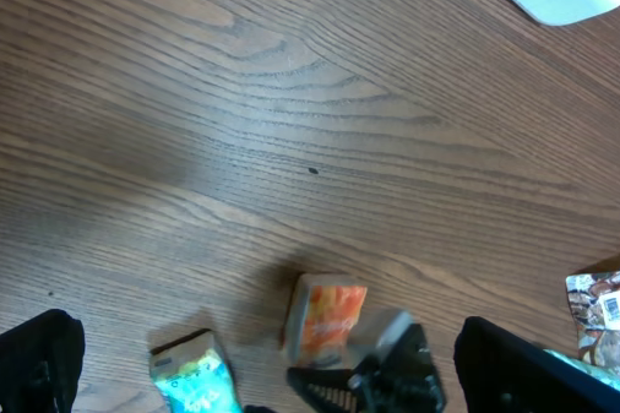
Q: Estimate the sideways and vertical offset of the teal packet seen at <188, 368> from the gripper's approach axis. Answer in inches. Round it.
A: Left 2 in, down 6 in.
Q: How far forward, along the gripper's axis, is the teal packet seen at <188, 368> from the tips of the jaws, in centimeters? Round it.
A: 13 cm.
